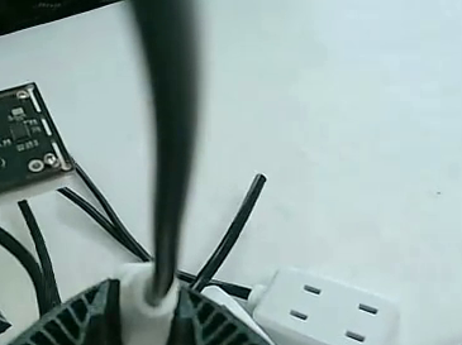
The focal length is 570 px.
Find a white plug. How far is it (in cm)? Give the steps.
Position in the image: (147, 338)
Edge pixels: (120, 320), (172, 318)
Size in pixels = sqrt((172 - 120)^2 + (320 - 318)^2) = 52 px
Physical size: about 1.2 cm
Distance from the camera = focal length * physical size / size in pixels = 570 * 1.2 / 52 = 13.2 cm
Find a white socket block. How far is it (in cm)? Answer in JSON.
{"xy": [328, 317], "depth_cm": 21.1}
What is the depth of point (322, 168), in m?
0.275
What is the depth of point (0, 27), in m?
0.724
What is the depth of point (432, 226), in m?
0.241
